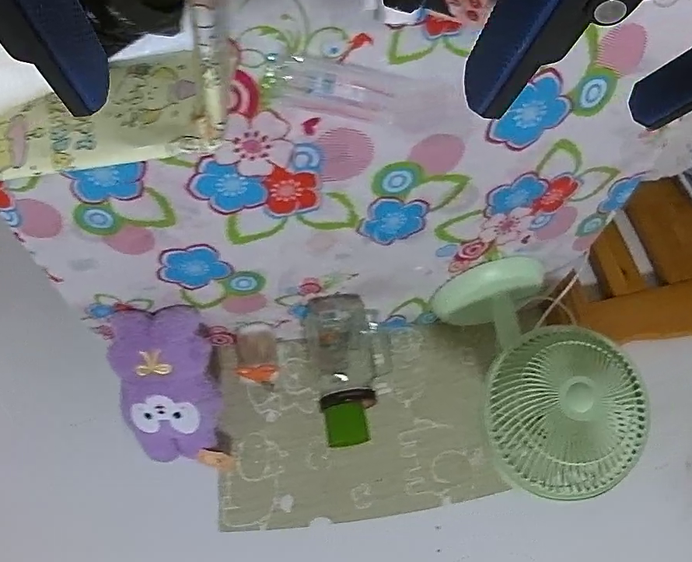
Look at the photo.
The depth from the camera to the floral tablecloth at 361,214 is 472 millimetres.
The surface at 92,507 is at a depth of 570 millimetres.
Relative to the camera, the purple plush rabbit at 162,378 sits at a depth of 555 millimetres.
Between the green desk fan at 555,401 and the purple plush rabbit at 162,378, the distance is 460 millimetres.
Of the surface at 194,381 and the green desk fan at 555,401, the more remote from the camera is the surface at 194,381.
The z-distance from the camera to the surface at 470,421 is 692 millimetres.
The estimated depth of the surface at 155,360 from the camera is 550 millimetres.
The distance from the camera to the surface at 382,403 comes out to 699 millimetres.
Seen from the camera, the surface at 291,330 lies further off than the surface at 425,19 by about 409 millimetres.
